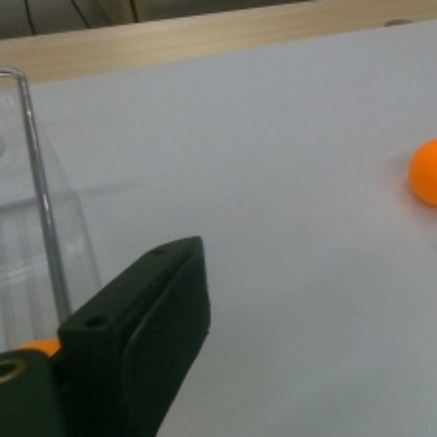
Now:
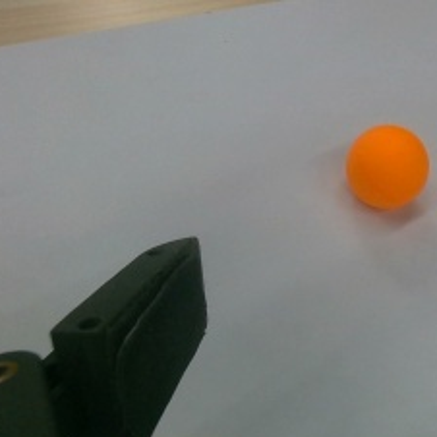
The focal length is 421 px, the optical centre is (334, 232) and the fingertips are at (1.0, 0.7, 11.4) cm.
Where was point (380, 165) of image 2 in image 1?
out of view
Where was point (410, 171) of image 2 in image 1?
out of view
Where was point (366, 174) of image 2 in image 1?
[424, 178]
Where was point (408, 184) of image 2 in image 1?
out of view
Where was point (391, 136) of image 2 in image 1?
out of view
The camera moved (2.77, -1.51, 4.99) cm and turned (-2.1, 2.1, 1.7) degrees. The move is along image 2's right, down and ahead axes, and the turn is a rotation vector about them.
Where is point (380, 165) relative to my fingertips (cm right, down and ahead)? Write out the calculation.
Match in image 1: out of view, so can't triangulate
Depth by eye ≈ 18.9 cm
Right of the camera = (x − centre x) × depth ÷ focal length = (380 − 334) × 18.9 ÷ 421 = 2.1 cm
Down from the camera = (y − centre y) × depth ÷ focal length = (165 − 232) × 18.9 ÷ 421 = -3.0 cm
From the fingertips = (right, down, depth) − fingertips = (2.1, -3.0, 18.9) − (1.0, 0.7, 11.4) = (1.1, -3.7, 7.5) cm
Would closing now pinch that exact spot? no
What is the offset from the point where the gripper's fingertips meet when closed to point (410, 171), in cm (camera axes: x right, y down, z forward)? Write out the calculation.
Match in image 1: out of view, so can't triangulate
Depth by eye ≈ 19.1 cm
Right of the camera = (x − centre x) × depth ÷ focal length = (410 − 334) × 19.1 ÷ 421 = 3.4 cm
Down from the camera = (y − centre y) × depth ÷ focal length = (171 − 232) × 19.1 ÷ 421 = -2.8 cm
From the fingertips = (right, down, depth) − fingertips = (3.4, -2.8, 19.1) − (1.0, 0.7, 11.4) = (2.4, -3.5, 7.7) cm
Would closing now pinch that exact spot? no
